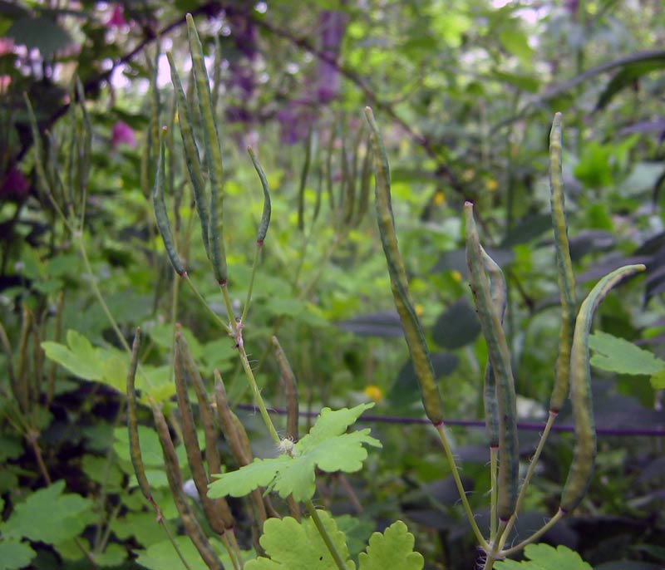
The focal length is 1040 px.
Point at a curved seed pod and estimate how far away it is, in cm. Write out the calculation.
Position in the image: (499, 369)
Edge pixels: (469, 202), (514, 511)
Size in the image = sqrt((514 - 469)**2 + (511 - 202)**2) = 312 px
Actual size ~ 4.4 cm
Depth = focal length * actual size / size in the image = 1040 * 4.4 / 312 = 14.7 cm
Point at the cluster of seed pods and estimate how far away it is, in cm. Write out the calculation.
Position in the image: (499, 354)
Edge pixels: (369, 111), (549, 527)
Size in the image = sqrt((549 - 369)**2 + (527 - 111)**2) = 453 px
Actual size ~ 6.5 cm
Depth = focal length * actual size / size in the image = 1040 * 6.5 / 453 = 14.9 cm
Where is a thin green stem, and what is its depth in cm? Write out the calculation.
Position in the image: (530, 470)
Edge pixels: (505, 535), (554, 412)
Size in the image = sqrt((554 - 505)**2 + (535 - 412)**2) = 132 px
Actual size ~ 1.9 cm
Depth = focal length * actual size / size in the image = 1040 * 1.9 / 132 = 15.0 cm
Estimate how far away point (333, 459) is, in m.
0.145
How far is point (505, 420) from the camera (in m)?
0.148
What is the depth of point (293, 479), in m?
0.144
